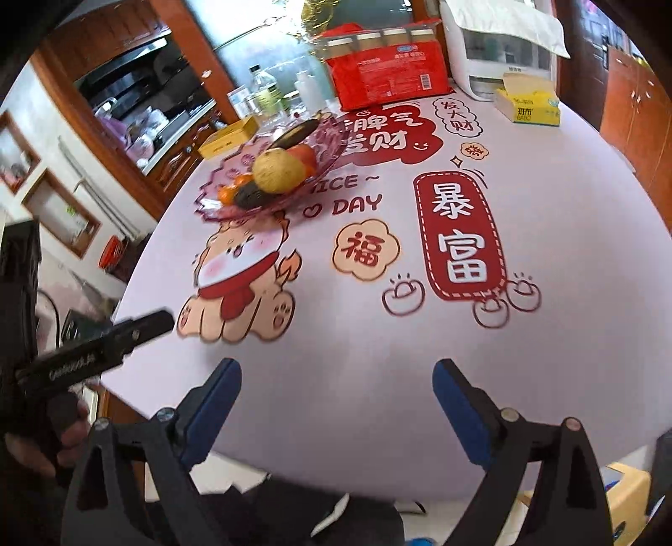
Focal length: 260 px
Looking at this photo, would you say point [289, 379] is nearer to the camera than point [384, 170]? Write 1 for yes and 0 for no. 1
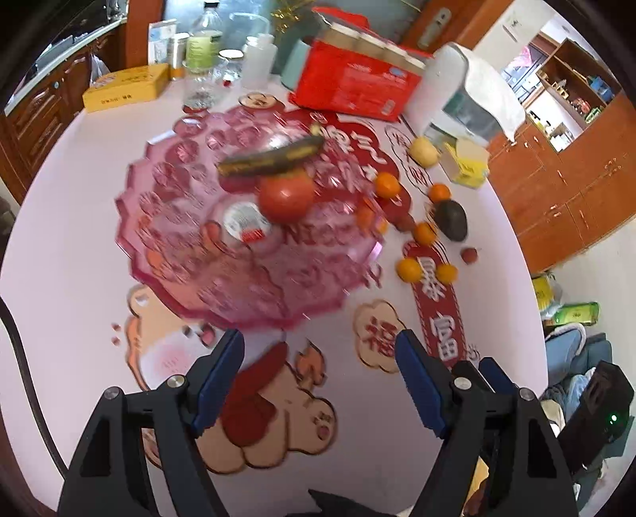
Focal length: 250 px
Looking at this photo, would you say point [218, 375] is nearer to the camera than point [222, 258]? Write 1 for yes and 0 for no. 1
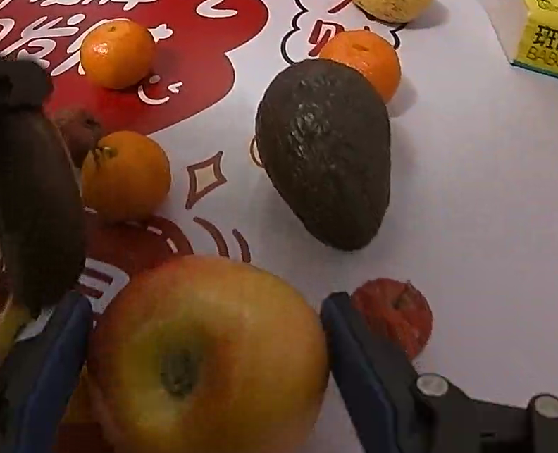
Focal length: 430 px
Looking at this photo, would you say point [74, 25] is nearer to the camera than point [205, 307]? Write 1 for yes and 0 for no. 0
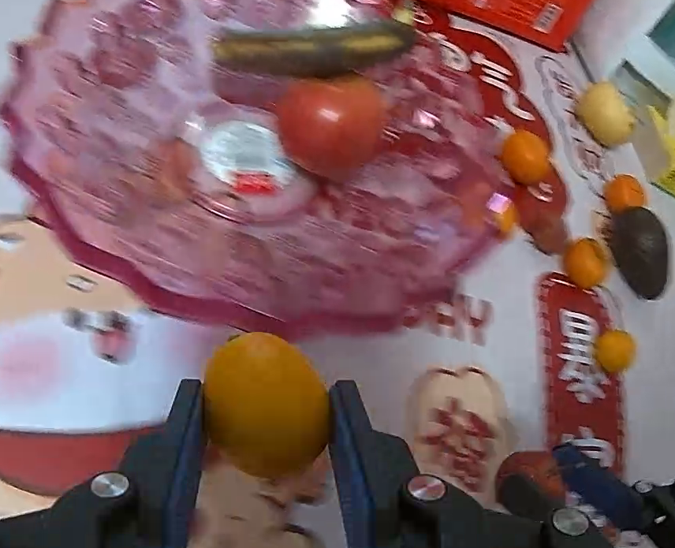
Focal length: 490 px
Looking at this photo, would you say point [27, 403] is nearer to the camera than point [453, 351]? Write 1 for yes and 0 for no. 1
